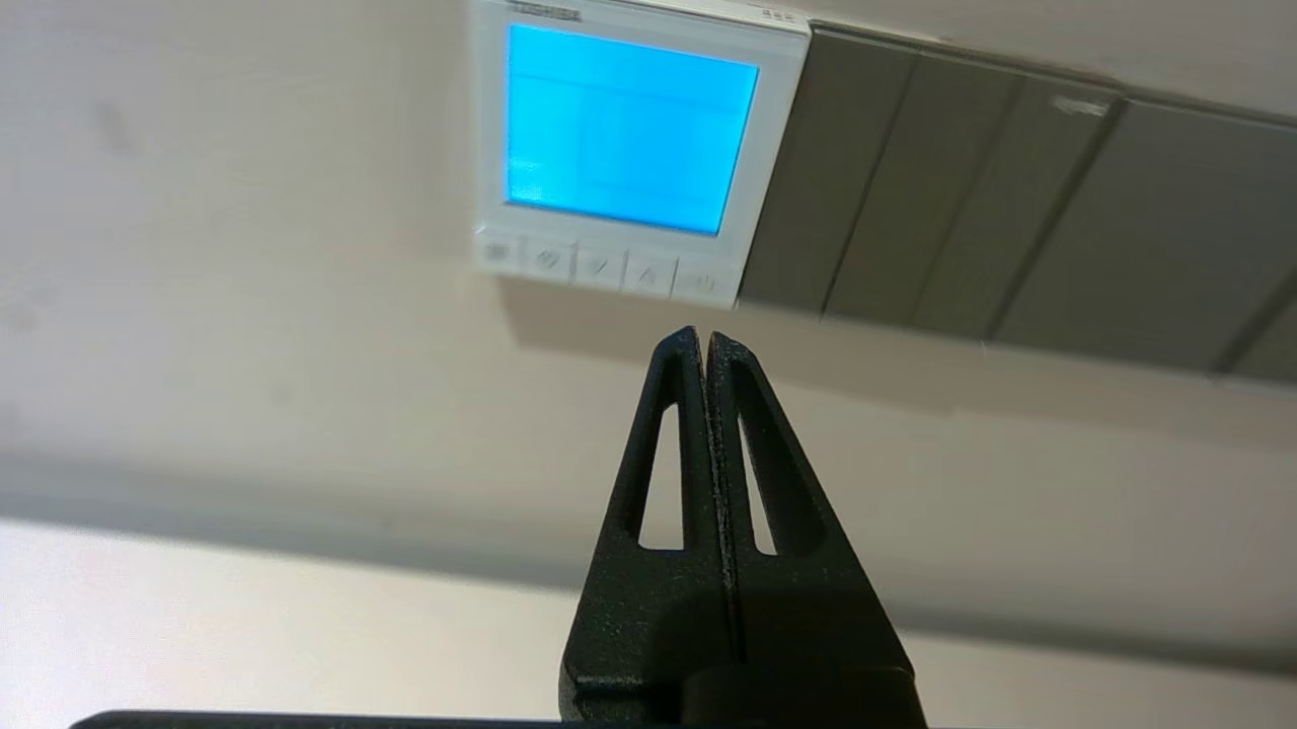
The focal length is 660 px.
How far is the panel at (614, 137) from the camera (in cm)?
18.5
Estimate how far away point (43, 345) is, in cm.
27.0
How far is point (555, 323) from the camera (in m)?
0.25
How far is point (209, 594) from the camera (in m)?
0.30
